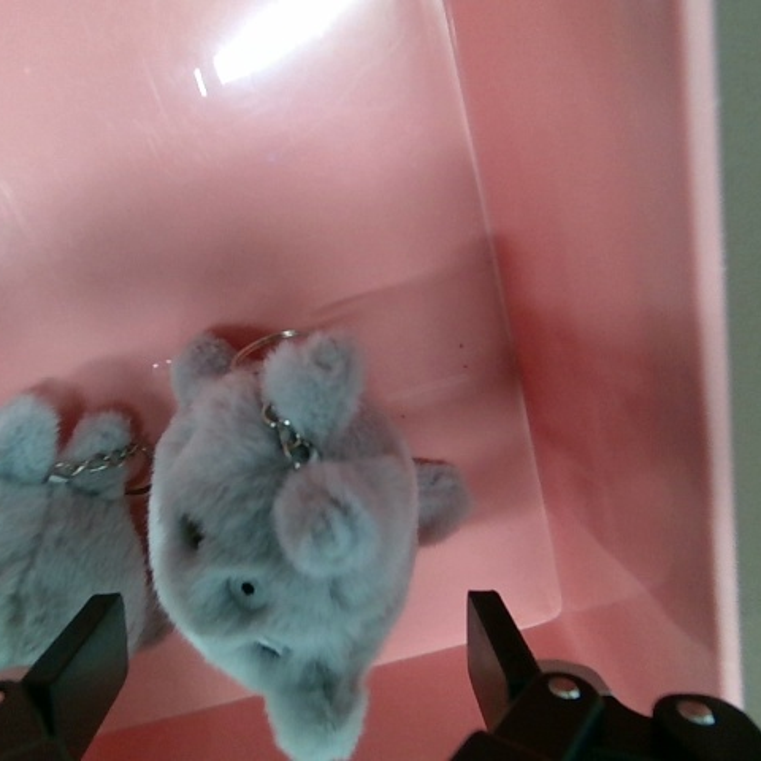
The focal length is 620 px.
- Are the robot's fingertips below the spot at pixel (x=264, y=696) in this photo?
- No.
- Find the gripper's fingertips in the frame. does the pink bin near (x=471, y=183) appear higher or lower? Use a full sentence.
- The pink bin near (x=471, y=183) is higher in the frame.
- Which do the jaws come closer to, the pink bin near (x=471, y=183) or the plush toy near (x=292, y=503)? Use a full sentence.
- If you compare the pink bin and the plush toy near (x=292, y=503), the one nearest the gripper jaws is the plush toy.
